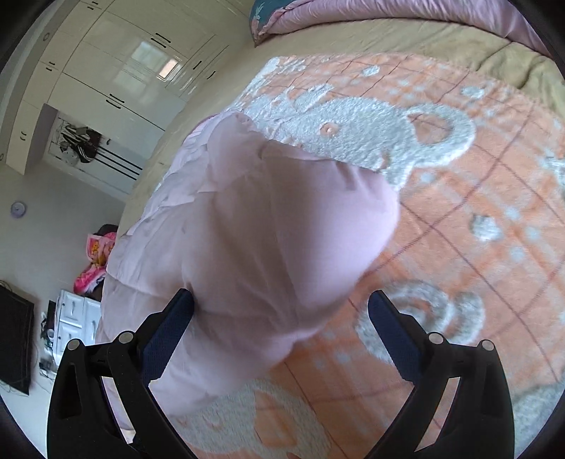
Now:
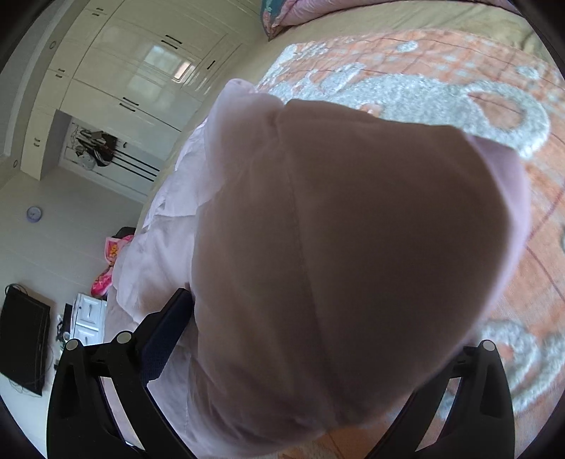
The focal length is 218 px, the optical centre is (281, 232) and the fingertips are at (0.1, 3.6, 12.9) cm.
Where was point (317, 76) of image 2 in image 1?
[293, 93]
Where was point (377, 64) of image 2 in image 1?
[342, 87]
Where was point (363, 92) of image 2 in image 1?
[327, 112]
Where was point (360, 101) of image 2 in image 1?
[323, 120]
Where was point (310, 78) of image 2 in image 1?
[287, 94]
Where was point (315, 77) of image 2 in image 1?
[291, 93]
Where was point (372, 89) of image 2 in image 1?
[334, 110]
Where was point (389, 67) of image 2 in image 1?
[351, 90]
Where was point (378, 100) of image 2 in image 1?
[337, 120]
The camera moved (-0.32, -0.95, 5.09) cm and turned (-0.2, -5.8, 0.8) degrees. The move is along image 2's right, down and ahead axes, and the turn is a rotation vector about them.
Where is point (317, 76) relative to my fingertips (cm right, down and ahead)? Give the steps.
Match in image 1: (293, 93)
Lens distortion: too large to triangulate
Depth by eye ~ 22.7 cm
Right of the camera ~ 4.7 cm
Down from the camera ~ -20.3 cm
From the fingertips = (right, down, depth) - fingertips = (4.7, -20.3, 22.7) - (0.1, 3.6, 12.9) = (4.6, -23.9, 9.8) cm
Would closing now pinch that exact spot? no
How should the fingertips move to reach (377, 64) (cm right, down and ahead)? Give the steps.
Match in image 1: (342, 87)
Lens distortion: too large to triangulate
Depth by eye ~ 15.4 cm
Right of the camera ~ 9.7 cm
Down from the camera ~ -17.0 cm
From the fingertips = (right, down, depth) - fingertips = (9.7, -17.0, 15.4) - (0.1, 3.6, 12.9) = (9.6, -20.6, 2.5) cm
Would closing now pinch that exact spot? no
